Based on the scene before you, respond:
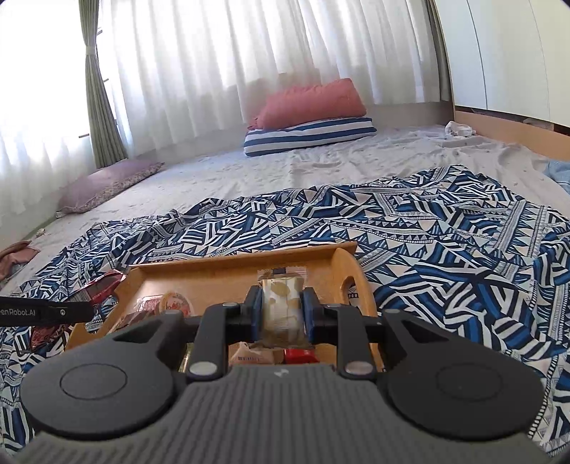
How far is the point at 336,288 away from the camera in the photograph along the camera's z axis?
30.7cm

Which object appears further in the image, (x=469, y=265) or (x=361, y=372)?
(x=469, y=265)

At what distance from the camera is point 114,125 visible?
4.811 ft

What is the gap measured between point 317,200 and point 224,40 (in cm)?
139.2

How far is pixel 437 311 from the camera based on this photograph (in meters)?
0.250

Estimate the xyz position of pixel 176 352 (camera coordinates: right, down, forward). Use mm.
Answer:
(-34, 38, 72)

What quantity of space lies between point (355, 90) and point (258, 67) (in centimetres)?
62.9

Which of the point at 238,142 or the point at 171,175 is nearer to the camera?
the point at 171,175

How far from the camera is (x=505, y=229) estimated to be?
13.33 inches

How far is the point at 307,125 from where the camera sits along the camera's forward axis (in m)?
1.203

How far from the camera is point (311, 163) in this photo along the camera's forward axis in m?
0.908

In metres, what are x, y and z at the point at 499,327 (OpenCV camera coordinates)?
(0.219, 0.099, 0.194)

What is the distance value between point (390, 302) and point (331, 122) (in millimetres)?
1105

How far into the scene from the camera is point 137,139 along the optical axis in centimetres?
159.4

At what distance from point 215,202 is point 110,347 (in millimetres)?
633

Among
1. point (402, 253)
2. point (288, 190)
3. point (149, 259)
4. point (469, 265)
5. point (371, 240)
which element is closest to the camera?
point (469, 265)

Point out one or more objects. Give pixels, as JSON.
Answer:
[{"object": "round red-lidded cup", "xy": [175, 304]}]

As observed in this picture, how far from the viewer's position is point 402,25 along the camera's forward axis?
117.3cm
